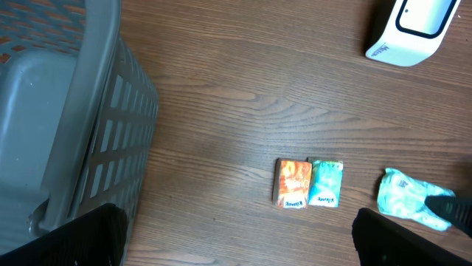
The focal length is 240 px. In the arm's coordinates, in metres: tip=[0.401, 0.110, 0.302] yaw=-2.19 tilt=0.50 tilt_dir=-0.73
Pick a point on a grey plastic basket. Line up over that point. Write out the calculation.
Grey plastic basket: pixel (79, 94)
Going straight down, the gripper lands at: (225, 161)
Gap right in the image ≈ -0.074 m
Gap up in the image ≈ 0.053 m
Image right, in the arm's axes = (cos(yaw), sin(yaw)) = (cos(-2.19), sin(-2.19)) = (-0.580, -0.814)
Image up, in the arm's axes = (-sin(yaw), cos(yaw)) = (0.814, -0.580)
Move = gap right · image right + gap up · image up = -0.074 · (-0.580, -0.814) + 0.053 · (0.814, -0.580) = (0.086, 0.029) m
Goal = tip + move = (0.401, 0.110) + (0.086, 0.029) = (0.487, 0.139) m
Distance to move = √(0.086² + 0.029²) = 0.091 m
Lined up to begin with (within 0.02 m)? 0.091 ≥ 0.02, so no
